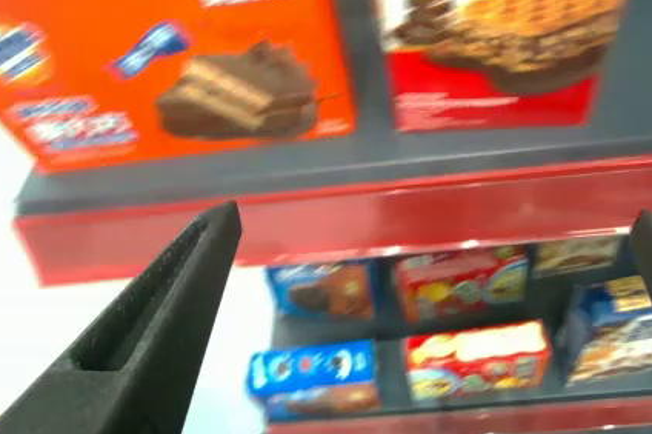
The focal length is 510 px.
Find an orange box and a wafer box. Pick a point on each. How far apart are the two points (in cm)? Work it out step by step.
Orange box: at (157, 62), depth: about 21.6 cm
Wafer box: at (503, 46), depth: about 21.3 cm
Difference in the image plane: about 14.8 cm
Depth difference = 21.6 - 21.3 = 0.3 cm
Straight-line distance = sqrt(difference in the image plane^2 + depth difference^2) = sqrt(14.8^2 + 0.3^2) = 14.8 cm
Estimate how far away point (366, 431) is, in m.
0.562
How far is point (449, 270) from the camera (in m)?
0.553
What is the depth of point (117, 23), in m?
0.202
